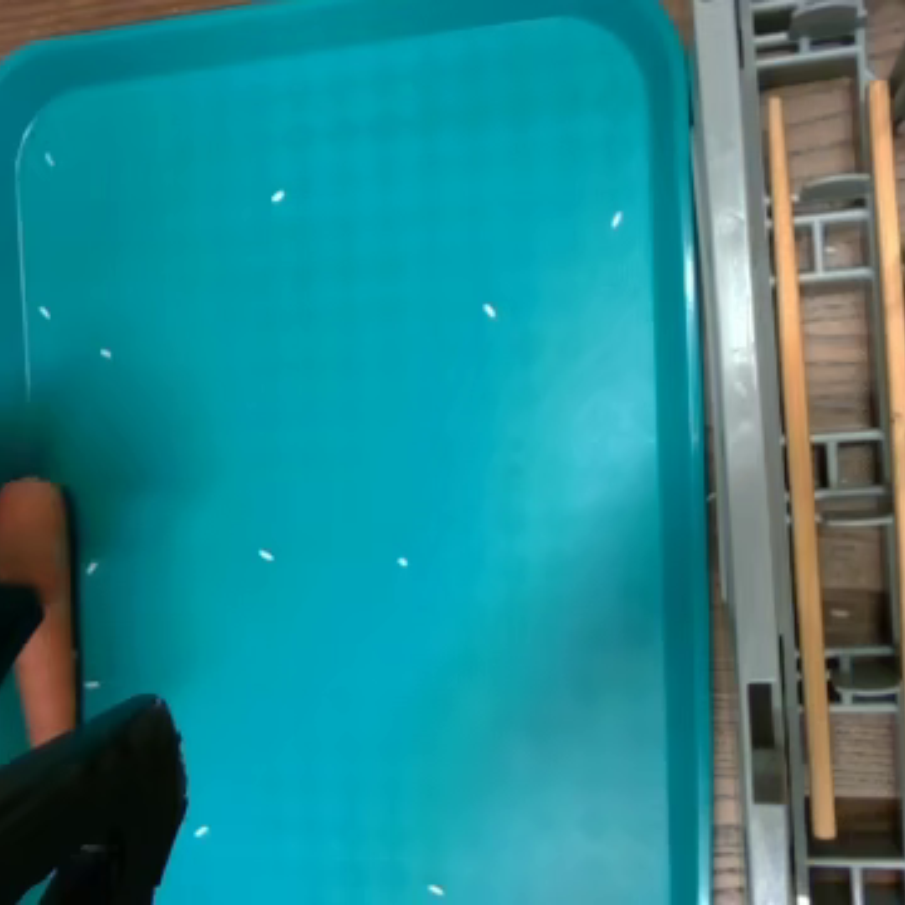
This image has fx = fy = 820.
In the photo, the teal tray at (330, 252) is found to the left of the gripper.
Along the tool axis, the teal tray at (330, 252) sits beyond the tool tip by 24.6 cm.
